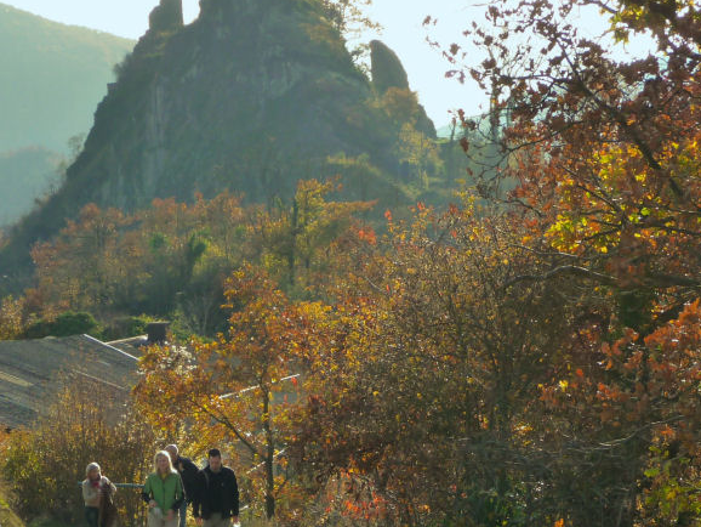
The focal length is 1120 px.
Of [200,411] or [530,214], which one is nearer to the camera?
[530,214]

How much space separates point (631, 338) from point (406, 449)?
459 cm

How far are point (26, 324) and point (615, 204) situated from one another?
204ft

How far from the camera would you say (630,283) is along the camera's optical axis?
19.3ft

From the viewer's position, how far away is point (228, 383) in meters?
27.0

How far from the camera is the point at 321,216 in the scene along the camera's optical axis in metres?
69.3

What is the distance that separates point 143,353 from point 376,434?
19.2m

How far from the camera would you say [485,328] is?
10228mm

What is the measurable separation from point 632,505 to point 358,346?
4.84m

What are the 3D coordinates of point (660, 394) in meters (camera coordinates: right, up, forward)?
(1.79, -0.75, 6.50)

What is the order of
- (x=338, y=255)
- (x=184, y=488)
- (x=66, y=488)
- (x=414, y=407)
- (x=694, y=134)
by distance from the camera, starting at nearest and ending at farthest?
(x=694, y=134)
(x=414, y=407)
(x=184, y=488)
(x=66, y=488)
(x=338, y=255)

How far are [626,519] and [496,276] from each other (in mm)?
2776

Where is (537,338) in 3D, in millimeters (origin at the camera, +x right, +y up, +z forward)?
(1672, -664, 10006)

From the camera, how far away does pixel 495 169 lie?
810cm

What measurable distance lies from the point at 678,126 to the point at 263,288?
24.2 m

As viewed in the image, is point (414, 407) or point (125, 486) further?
point (125, 486)

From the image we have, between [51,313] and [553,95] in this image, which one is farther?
[51,313]

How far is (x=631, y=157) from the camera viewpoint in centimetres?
749

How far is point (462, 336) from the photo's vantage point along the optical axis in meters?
10.3

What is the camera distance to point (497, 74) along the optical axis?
7467mm

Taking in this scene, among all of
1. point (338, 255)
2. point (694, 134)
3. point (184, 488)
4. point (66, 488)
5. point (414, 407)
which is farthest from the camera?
point (338, 255)

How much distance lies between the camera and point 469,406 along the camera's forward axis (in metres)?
10.1

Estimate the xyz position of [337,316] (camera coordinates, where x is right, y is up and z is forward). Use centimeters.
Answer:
(-24, -101, 2140)
